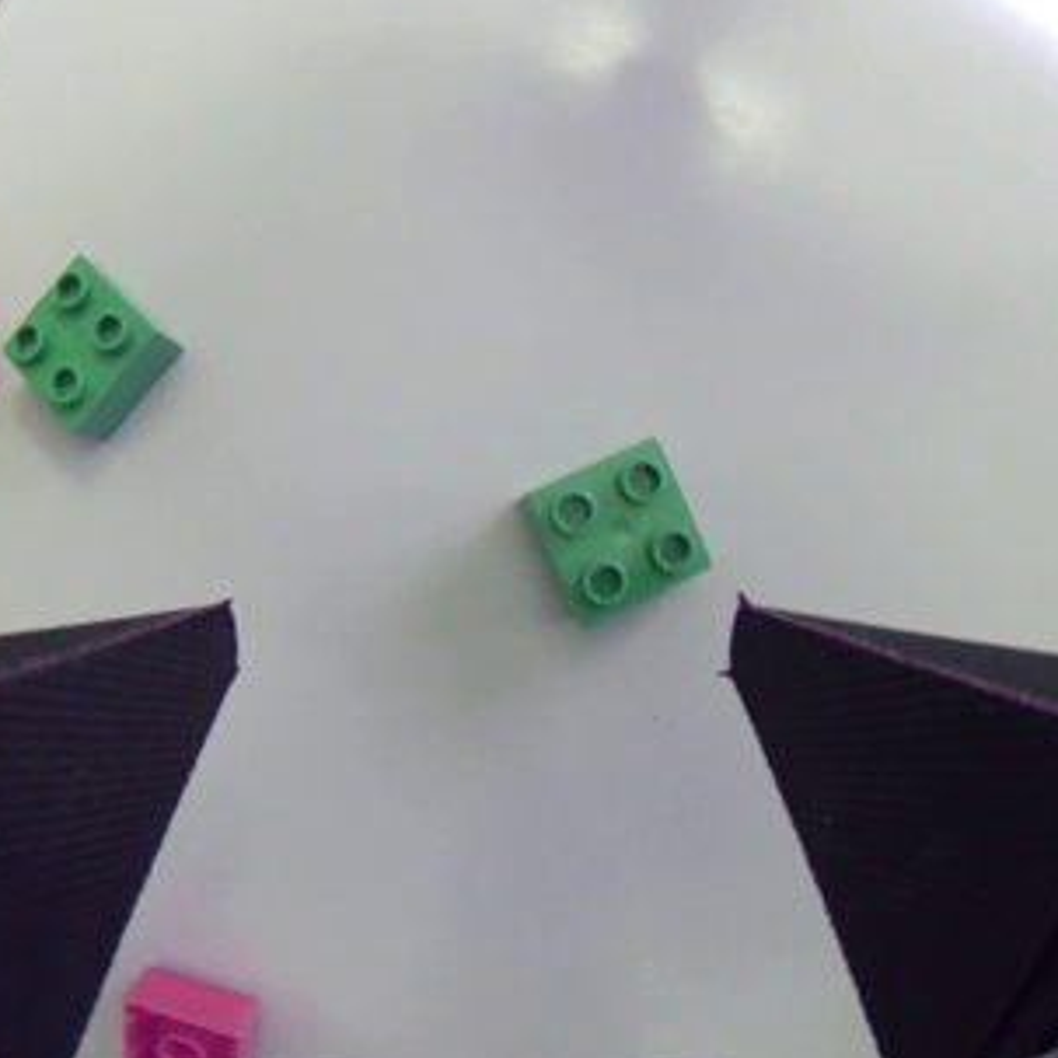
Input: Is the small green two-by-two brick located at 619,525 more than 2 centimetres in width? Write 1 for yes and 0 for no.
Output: 1
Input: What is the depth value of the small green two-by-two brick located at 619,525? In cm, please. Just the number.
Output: 16.3
